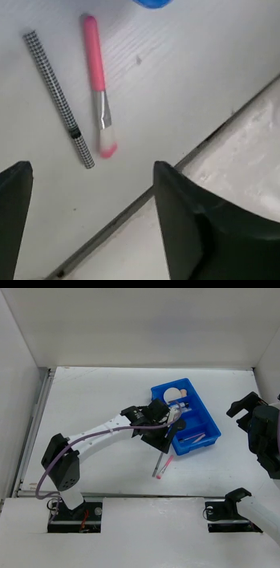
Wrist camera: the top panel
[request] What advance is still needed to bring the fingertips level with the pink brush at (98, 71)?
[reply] About 11.5 centimeters, forward only.
